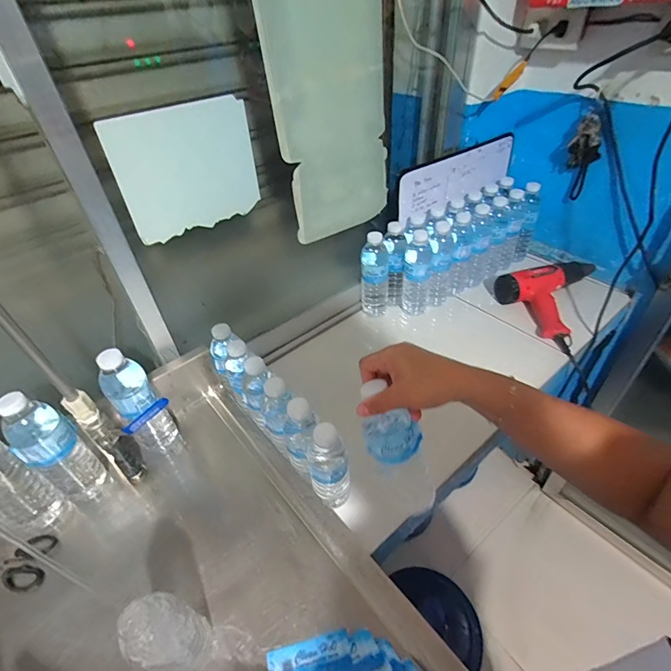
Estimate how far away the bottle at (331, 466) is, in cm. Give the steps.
Edges: (324, 422), (334, 510)
Actual size ≈ 12.7 cm
Apparent size = √((334 − 324)² + (510 − 422)²) = 89 px
Focal length ≈ 390 px
Distance = focal length × actual size ÷ apparent size = 390 × 12.7 ÷ 89 = 55.7 cm
